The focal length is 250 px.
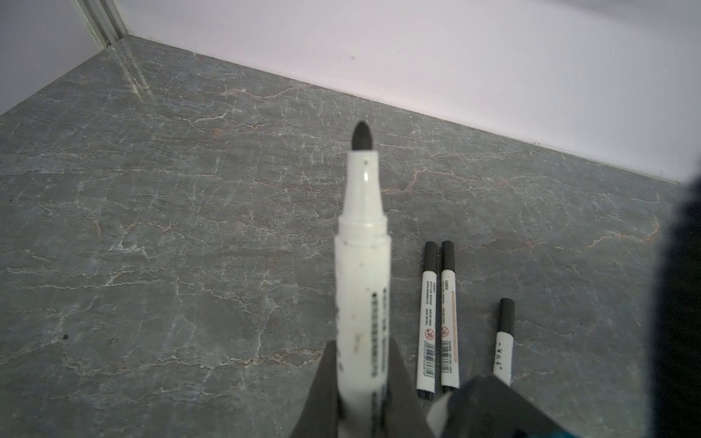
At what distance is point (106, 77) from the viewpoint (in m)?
0.34

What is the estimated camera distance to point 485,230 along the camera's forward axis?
1.023ft

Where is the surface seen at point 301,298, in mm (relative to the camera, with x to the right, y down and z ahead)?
(-50, 72, 229)

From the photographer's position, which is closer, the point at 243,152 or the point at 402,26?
the point at 243,152

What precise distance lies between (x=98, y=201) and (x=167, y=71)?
0.739ft

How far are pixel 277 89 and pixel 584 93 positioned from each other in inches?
19.04

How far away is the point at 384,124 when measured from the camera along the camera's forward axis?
0.39 m

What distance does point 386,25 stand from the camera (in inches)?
14.33

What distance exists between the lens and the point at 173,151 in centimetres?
29.1

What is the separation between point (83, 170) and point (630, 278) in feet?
2.12

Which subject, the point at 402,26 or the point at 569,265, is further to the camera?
the point at 402,26

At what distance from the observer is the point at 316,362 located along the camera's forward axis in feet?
0.67

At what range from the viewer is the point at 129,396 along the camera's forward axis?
0.570 ft

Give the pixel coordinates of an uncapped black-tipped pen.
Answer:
(362, 265)

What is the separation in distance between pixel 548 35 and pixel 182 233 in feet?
1.70

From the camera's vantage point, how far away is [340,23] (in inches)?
14.55

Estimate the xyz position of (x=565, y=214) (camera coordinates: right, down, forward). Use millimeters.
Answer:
(303, -2, 355)

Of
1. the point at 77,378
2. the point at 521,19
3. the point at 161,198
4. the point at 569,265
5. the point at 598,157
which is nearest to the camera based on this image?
the point at 77,378
